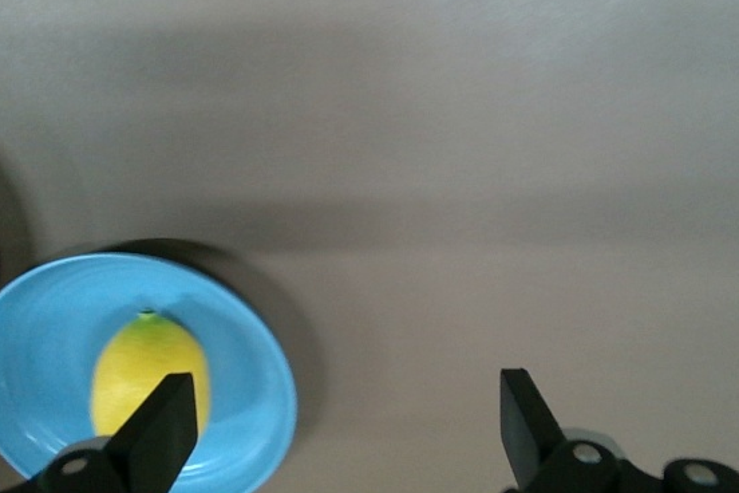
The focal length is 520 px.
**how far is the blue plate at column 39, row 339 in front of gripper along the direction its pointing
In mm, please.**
About 154 mm

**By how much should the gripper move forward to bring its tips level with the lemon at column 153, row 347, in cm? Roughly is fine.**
About 12 cm

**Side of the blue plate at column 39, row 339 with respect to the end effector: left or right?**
Left

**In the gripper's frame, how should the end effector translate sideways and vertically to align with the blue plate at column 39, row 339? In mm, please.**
203 mm left, 53 mm down

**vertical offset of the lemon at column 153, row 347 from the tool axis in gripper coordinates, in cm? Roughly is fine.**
4 cm down

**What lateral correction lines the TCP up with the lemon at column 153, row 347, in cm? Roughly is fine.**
12 cm left

